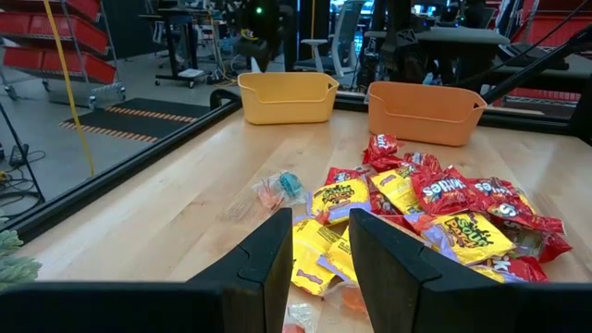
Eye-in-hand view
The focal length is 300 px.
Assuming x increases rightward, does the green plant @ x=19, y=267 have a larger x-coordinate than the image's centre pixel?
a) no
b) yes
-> a) no
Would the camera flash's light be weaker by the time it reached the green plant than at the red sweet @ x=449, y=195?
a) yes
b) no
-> b) no
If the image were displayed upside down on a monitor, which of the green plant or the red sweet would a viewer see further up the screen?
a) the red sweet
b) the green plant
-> b) the green plant
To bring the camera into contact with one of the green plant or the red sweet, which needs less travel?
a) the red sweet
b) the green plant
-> b) the green plant
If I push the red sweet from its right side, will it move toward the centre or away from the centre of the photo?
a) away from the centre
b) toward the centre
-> b) toward the centre
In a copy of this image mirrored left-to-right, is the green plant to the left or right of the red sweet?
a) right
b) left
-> a) right
